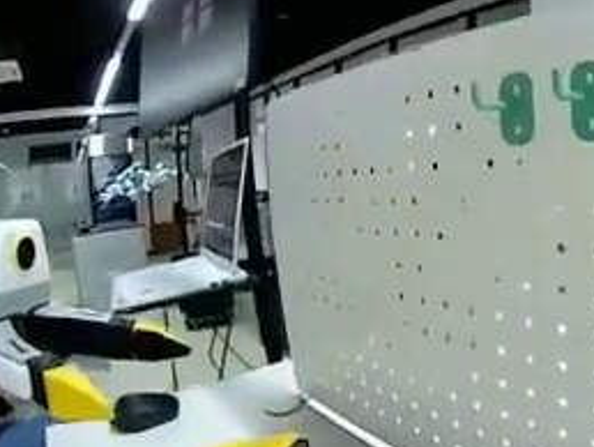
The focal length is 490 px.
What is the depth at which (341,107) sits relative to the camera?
17.16 inches

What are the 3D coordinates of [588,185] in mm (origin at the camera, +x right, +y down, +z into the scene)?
(156, -21, 229)

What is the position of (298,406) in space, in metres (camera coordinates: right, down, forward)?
(-0.011, 0.229, 0.596)

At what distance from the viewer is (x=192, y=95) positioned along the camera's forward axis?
0.883m

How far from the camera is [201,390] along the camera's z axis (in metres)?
0.678

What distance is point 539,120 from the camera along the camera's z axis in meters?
0.252

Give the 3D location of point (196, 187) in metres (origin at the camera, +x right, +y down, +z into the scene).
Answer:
(-0.883, -0.293, 4.161)

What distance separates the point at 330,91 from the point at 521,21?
22.2 cm

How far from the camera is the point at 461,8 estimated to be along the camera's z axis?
141.94 inches

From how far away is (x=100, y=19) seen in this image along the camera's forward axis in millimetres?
3940

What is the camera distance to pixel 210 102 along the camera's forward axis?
818 mm

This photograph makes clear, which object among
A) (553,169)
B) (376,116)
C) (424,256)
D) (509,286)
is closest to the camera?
(553,169)

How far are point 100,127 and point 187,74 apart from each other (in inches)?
216.31

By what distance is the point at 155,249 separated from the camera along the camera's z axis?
5241mm

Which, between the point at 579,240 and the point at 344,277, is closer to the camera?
the point at 579,240

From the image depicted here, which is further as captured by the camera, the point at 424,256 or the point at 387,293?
the point at 387,293

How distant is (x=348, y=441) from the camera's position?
1.626ft

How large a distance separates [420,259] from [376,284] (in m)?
0.068

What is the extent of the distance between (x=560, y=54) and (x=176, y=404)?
23.30 inches

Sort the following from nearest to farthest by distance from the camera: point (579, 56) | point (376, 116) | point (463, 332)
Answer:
point (579, 56) < point (463, 332) < point (376, 116)

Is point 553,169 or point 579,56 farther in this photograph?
point 553,169

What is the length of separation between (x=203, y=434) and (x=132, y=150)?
5.374 m

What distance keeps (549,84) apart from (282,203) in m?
0.369
